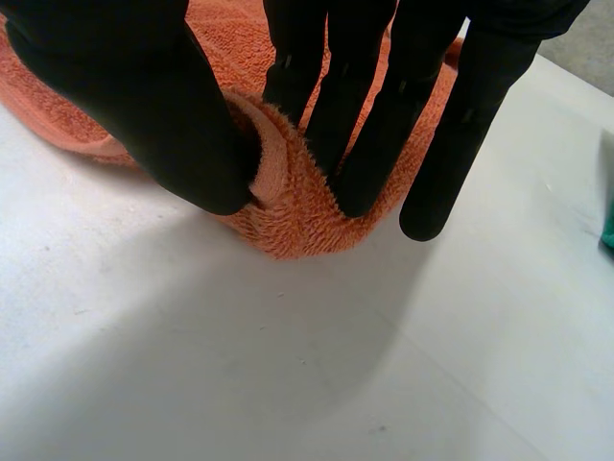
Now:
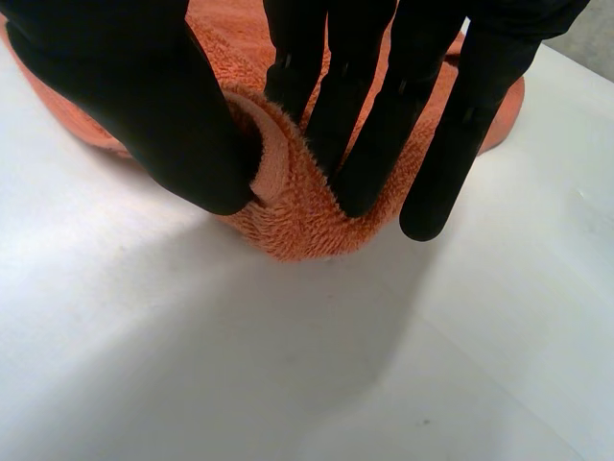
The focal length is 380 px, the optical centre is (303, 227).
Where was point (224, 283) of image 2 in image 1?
[163, 284]
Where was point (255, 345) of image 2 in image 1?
[195, 350]
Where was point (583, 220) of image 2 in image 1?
[549, 212]
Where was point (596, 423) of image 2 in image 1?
[559, 419]
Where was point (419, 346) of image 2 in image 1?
[377, 346]
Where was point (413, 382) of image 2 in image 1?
[370, 385]
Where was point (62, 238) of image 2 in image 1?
out of view
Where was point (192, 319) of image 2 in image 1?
[124, 324]
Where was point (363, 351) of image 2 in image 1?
[315, 354]
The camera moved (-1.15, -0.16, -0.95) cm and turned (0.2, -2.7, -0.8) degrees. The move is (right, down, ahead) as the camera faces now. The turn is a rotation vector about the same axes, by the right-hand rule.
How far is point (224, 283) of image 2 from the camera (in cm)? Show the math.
Same point in image 1: (163, 284)
Lens distortion: small
With the camera's turn undone = (163, 284) rotated by (-0.2, 2.7, 0.8) degrees = (182, 283)
Disparity in x = 182 - 224 = -42 px
Pixels from centre = 182 - 303 = -121 px
Depth = (focal length × move right - pixels from centre × move ahead) / disparity = (380 × (-1.15) - (-121) × (-0.95)) / (-42) = (-437 - 114.95) / (-42) = -551.95 / (-42) = 13.1 cm
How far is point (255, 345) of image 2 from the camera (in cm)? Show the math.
Same point in image 1: (195, 350)
Lens distortion: small
With the camera's turn undone = (195, 350) rotated by (-0.2, 2.7, 0.8) degrees = (212, 349)
Disparity in x = 212 - 255 = -43 px
Pixels from centre = 212 - 303 = -91 px
Depth = (focal length × move right - pixels from centre × move ahead) / disparity = (380 × (-1.15) - (-91) × (-0.95)) / (-43) = (-437 - 86.45) / (-43) = -523.45 / (-43) = 12.2 cm
